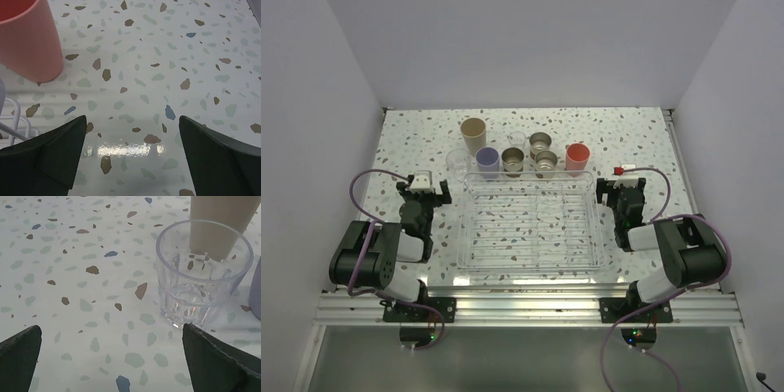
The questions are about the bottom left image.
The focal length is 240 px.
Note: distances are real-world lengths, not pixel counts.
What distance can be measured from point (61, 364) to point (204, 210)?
0.22 m

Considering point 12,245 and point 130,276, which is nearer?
point 130,276

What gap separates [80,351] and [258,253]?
10.65 inches

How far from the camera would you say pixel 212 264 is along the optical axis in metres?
0.27

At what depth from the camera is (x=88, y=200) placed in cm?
43.3

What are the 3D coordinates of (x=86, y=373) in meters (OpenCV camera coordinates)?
(-0.043, 0.076, 0.232)

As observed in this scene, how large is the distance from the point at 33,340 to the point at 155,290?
0.18 meters

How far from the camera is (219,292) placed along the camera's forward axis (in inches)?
7.92

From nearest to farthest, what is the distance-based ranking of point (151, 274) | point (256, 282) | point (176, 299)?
point (176, 299) < point (256, 282) < point (151, 274)

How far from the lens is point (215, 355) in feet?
0.33

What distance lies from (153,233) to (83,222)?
4.61 inches

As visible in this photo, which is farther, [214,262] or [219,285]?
[214,262]

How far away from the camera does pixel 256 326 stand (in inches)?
10.25

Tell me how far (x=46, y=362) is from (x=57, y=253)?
0.545 feet

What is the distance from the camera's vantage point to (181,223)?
233 millimetres

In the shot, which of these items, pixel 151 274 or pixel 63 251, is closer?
pixel 151 274

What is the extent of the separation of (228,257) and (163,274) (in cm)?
7.9

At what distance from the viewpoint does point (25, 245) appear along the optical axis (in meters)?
0.36

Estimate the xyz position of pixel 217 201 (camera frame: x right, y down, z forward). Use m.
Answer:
(0.090, -0.096, 0.248)

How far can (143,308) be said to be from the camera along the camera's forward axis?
0.28 meters

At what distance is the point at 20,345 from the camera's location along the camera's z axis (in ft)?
0.39

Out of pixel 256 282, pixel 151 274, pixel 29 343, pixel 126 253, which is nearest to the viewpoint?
pixel 29 343

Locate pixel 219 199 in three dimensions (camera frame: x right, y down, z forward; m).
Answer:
(0.091, -0.097, 0.245)
